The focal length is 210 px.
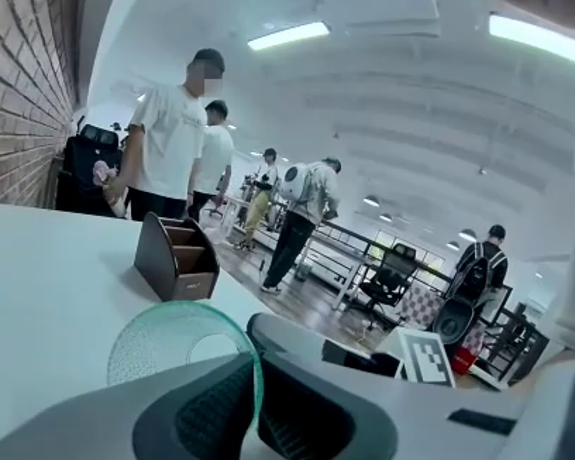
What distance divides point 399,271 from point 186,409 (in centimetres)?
353.6

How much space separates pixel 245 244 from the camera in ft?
11.910

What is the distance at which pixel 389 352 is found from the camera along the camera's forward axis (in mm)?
158

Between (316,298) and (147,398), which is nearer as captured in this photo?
(147,398)

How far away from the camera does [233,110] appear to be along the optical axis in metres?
3.503

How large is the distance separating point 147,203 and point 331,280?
332.7 centimetres

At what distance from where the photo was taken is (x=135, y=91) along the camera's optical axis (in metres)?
2.355

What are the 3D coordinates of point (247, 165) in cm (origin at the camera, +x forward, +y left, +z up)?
(453.9, 85.4, 141.8)

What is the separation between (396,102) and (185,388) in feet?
13.859

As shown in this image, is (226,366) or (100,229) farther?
(100,229)

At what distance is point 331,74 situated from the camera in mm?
3007

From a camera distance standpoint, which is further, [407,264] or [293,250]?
[407,264]

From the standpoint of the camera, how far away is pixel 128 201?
948 millimetres

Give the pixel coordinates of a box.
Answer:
[179, 257]

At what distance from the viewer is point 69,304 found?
189 mm

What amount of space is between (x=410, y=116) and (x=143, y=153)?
4.102 meters

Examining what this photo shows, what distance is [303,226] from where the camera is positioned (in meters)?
2.364

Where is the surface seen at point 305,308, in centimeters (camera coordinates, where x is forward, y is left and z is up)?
(243.5, -22.4, -92.7)
